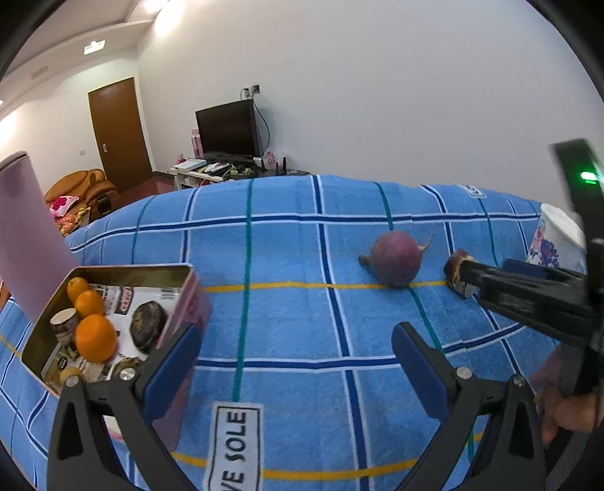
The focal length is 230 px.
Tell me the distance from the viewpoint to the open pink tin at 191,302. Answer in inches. 6.5
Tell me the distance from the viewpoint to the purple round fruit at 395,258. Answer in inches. 7.5
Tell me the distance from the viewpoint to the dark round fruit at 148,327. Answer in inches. 6.0
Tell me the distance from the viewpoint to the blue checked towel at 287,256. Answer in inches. 9.4
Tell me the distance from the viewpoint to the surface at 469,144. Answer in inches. 29.4
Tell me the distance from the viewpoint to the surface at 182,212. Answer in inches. 10.1
